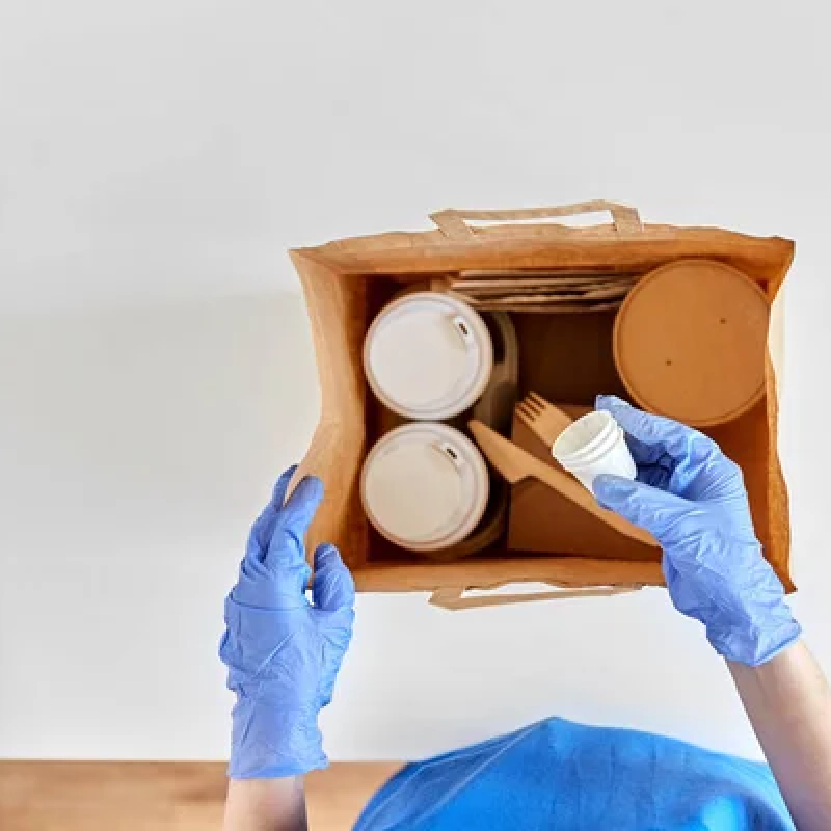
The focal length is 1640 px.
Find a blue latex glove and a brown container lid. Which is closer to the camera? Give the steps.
Blue latex glove: at (285, 638), depth: about 101.2 cm
Brown container lid: at (694, 341), depth: about 111.5 cm
Depths: 101.2 < 111.5
Answer: blue latex glove
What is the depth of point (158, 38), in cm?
117.5
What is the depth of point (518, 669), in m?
1.169
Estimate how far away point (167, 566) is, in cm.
118.3
